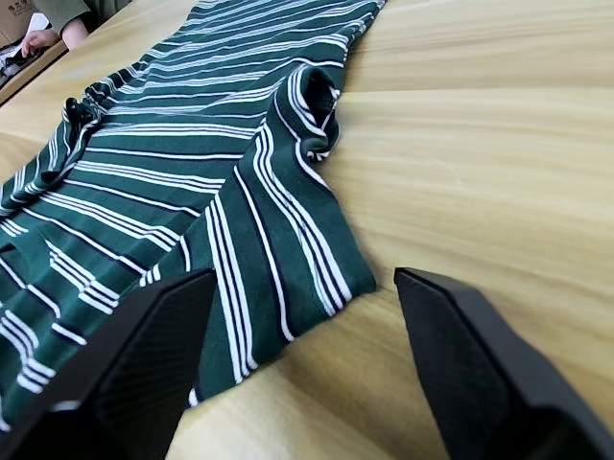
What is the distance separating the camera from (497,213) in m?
0.107

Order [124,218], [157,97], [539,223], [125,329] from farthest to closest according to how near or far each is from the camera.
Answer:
[157,97] → [124,218] → [539,223] → [125,329]

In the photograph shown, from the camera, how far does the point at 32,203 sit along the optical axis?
266 mm

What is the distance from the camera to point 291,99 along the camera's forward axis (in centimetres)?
15.8

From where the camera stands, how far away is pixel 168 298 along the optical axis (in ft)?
0.233

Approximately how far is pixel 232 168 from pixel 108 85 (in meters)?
0.298

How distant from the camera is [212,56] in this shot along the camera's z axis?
288 millimetres

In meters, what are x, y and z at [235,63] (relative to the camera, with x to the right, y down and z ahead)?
(-0.061, -0.158, 0.252)

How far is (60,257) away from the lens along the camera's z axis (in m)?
0.187

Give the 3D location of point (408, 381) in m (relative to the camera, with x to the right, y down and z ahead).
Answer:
(0.032, 0.042, 0.091)

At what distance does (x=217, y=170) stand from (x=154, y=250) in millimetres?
59

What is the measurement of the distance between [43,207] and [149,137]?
0.114 metres

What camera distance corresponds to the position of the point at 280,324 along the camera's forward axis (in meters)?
0.113

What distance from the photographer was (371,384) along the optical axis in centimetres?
9.3

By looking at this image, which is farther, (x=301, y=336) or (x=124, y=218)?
(x=124, y=218)

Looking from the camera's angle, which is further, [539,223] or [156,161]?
[156,161]

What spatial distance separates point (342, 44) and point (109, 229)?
191mm

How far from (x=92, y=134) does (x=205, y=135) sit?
0.179 metres

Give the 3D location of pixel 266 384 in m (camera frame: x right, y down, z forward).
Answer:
(-0.015, 0.051, 0.107)

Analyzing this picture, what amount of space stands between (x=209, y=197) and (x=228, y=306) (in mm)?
70

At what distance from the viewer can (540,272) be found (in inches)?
3.66

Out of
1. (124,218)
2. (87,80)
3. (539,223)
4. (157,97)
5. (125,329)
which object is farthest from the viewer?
(87,80)

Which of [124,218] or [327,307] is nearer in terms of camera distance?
[327,307]
